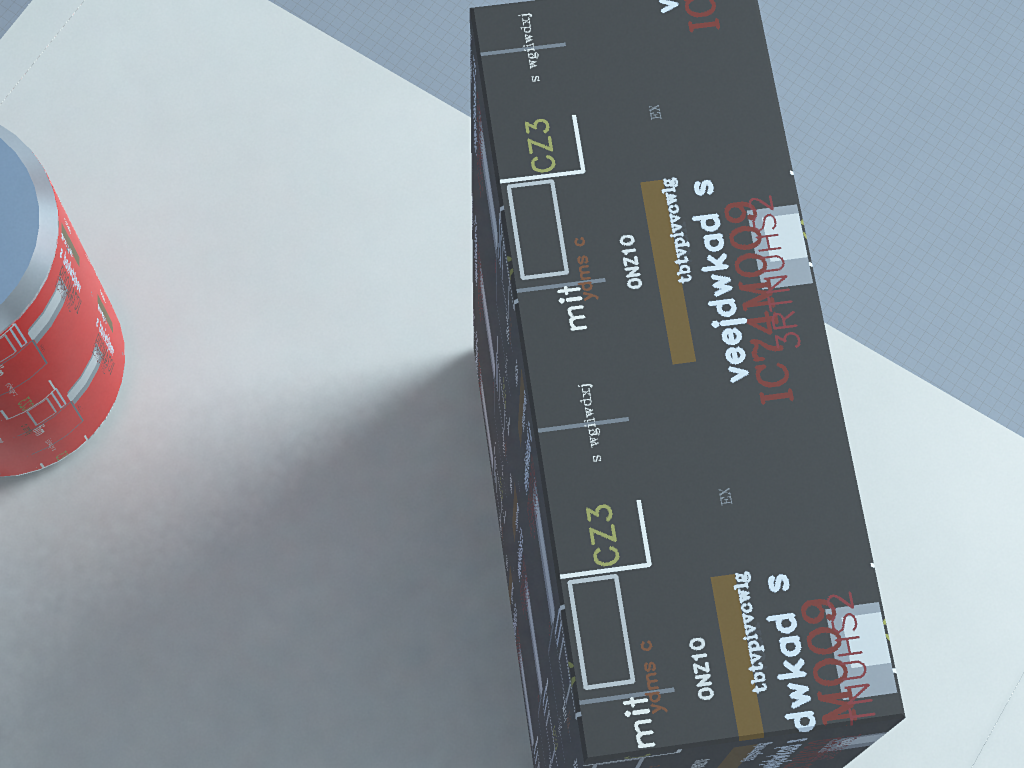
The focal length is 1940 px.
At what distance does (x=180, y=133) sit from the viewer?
637 millimetres

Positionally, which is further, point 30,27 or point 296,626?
point 30,27

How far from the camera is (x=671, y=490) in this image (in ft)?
1.246

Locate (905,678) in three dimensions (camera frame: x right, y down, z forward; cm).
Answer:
(11.8, 8.8, 58.2)

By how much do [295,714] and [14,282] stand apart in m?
0.158

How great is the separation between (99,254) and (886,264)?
136.9cm

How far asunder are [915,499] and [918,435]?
0.021m

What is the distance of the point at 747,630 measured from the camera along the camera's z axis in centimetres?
37.1

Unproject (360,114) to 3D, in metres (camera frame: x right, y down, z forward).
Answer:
(-0.050, -0.089, 0.641)

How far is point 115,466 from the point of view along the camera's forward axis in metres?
0.600

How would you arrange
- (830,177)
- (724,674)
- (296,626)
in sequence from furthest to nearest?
(830,177) → (296,626) → (724,674)

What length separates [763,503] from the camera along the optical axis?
37.9cm

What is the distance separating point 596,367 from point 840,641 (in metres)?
0.072

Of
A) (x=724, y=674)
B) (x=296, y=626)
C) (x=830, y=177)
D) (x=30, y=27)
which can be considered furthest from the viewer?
(x=830, y=177)

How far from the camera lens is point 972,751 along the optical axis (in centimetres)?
57.5

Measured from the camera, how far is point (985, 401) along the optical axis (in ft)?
6.075

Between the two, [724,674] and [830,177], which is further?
[830,177]

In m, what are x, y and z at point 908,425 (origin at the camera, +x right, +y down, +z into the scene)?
(0.124, 0.013, 0.608)

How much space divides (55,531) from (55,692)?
4.9cm

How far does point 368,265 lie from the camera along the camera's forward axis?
62.3cm

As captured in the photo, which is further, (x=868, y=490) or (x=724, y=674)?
(x=868, y=490)

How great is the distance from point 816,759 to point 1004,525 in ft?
0.693

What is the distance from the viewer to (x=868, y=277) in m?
1.892
